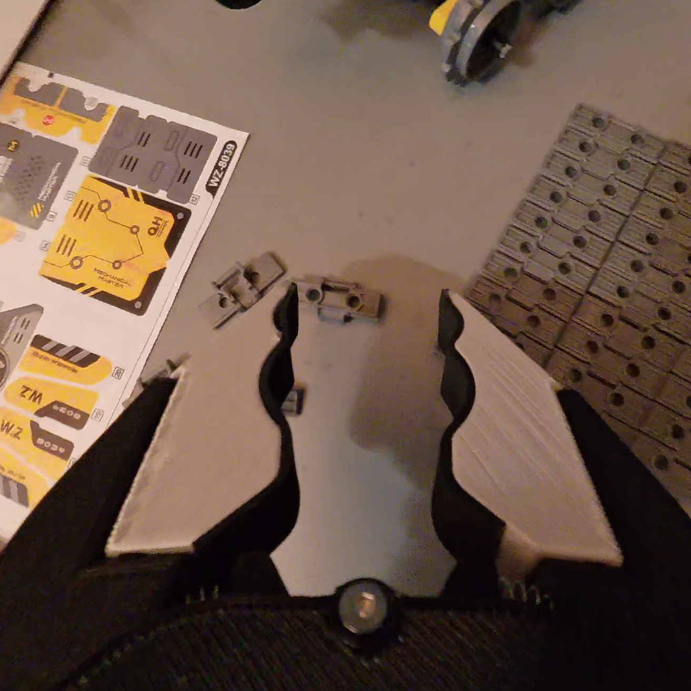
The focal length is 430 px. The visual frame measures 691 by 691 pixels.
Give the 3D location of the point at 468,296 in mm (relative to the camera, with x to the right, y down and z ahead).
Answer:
(48, -19, 160)

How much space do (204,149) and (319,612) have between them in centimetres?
19.6

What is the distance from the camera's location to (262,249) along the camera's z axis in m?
0.183

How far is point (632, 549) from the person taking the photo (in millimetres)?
61

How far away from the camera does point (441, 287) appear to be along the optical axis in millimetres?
170

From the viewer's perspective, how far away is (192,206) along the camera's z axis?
7.51 inches

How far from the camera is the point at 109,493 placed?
0.238ft

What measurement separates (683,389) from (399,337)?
0.104m

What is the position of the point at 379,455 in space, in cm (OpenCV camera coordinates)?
(1.3, 4.2, 16.4)

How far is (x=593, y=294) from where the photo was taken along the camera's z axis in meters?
0.155

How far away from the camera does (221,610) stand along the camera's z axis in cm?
5.3

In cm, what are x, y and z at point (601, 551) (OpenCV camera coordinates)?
(3.8, 3.0, 6.1)

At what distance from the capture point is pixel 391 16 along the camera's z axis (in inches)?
7.52

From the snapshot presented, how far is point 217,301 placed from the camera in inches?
7.06
